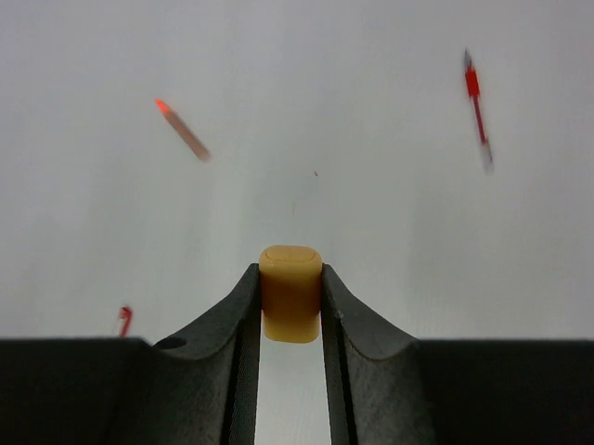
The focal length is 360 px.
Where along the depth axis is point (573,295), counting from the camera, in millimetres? 334 millimetres, roughly.
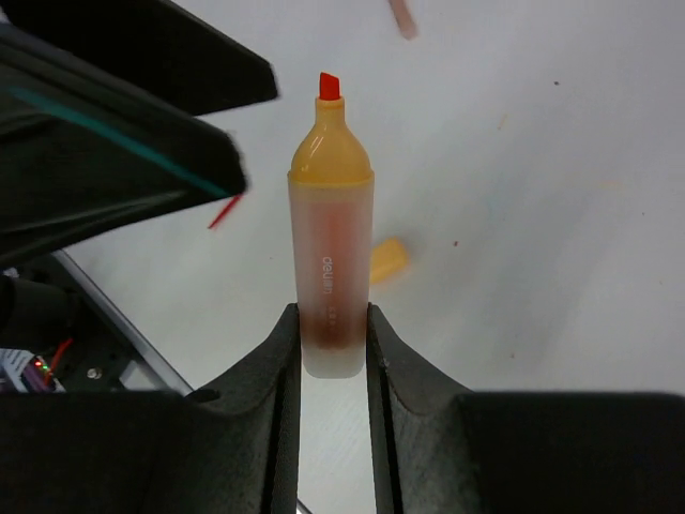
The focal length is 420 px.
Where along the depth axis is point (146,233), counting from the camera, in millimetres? 406 millimetres, roughly.
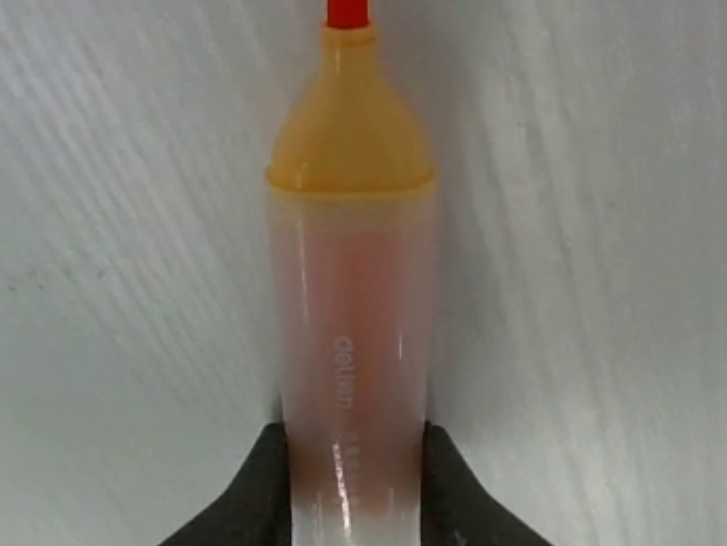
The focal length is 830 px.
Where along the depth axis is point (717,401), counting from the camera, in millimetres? 147 millimetres, roughly.
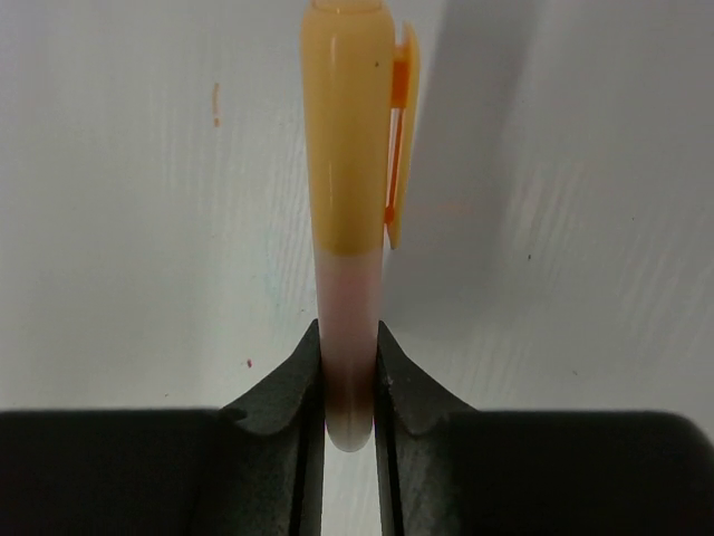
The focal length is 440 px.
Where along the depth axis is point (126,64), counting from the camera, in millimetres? 143 millimetres, roughly.
